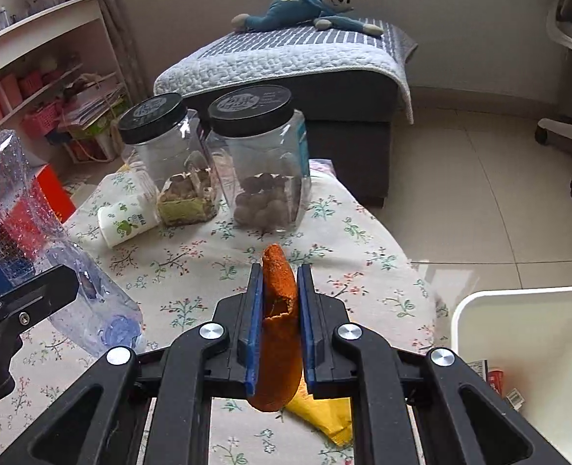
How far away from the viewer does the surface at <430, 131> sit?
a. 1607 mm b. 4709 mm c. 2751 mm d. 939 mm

d.

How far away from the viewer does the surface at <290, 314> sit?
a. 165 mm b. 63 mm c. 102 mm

c.

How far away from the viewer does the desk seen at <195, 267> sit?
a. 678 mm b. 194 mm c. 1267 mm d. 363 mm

d.

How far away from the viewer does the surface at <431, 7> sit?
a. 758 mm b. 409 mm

a.

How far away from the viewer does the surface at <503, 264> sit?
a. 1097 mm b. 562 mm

b.

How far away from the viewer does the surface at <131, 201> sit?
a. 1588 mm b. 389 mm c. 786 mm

b.

